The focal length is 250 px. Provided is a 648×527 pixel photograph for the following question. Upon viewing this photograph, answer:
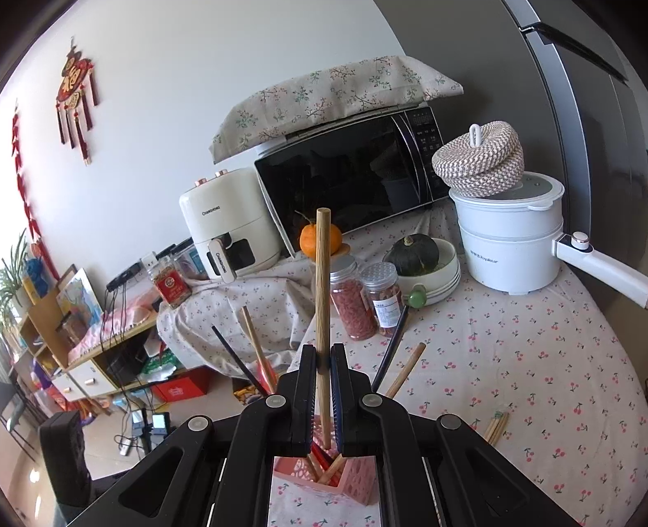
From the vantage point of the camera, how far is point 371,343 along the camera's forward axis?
16.34 inches

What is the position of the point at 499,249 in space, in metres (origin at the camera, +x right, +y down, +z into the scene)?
(0.285, -0.030, 0.341)

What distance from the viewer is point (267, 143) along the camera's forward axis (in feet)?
1.628

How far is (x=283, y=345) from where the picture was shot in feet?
2.292

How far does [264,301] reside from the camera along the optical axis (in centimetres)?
63.0

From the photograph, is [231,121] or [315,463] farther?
[231,121]

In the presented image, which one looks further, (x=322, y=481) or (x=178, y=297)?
(x=178, y=297)

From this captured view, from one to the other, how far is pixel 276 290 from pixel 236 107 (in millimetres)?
450

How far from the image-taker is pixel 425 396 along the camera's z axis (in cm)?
28.6

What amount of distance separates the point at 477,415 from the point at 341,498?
7.35 inches

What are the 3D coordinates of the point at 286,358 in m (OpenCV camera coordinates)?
(-0.107, 0.270, 0.684)

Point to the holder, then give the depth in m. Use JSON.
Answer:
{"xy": [356, 477], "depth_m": 0.169}

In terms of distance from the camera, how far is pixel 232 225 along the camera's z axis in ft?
2.033

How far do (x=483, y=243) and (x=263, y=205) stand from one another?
0.548 metres

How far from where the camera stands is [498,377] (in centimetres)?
25.5

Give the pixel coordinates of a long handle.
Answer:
(607, 271)

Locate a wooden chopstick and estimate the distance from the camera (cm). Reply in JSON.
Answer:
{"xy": [322, 285], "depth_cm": 11.3}

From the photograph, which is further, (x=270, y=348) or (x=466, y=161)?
(x=270, y=348)

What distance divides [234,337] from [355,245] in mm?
415

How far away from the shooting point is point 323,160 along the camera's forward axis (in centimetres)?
53.2
